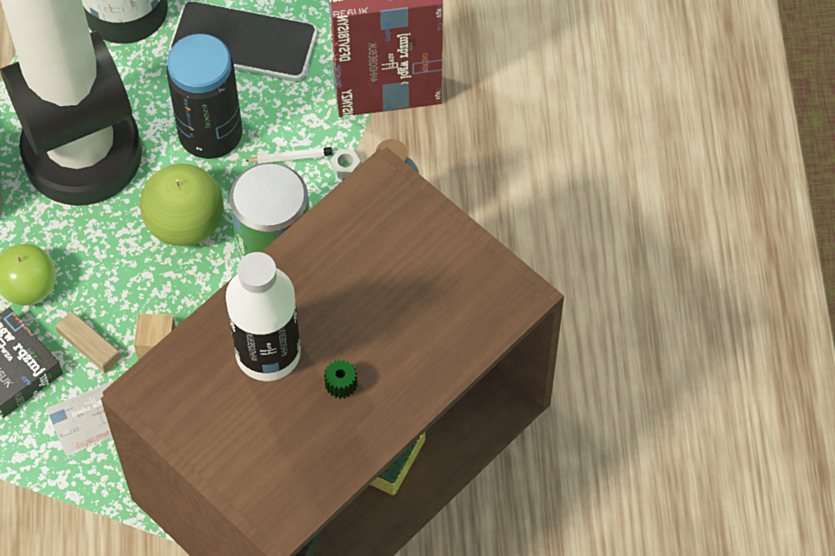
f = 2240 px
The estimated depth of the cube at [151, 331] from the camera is 2.12 m.
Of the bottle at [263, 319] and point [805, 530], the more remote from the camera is point [805, 530].
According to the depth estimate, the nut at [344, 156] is 2.24 m from the camera.
